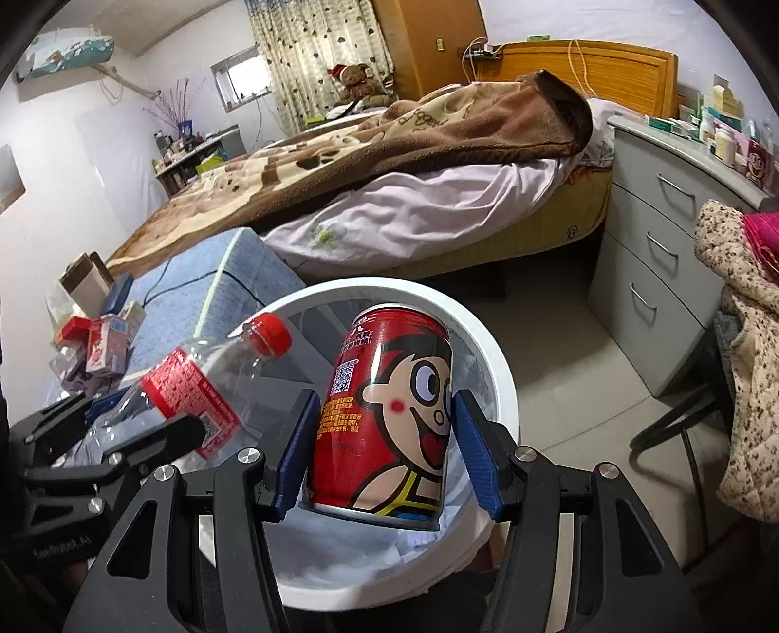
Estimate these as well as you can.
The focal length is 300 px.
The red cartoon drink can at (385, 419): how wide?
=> 4 cm
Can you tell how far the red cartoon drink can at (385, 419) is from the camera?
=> 9 cm
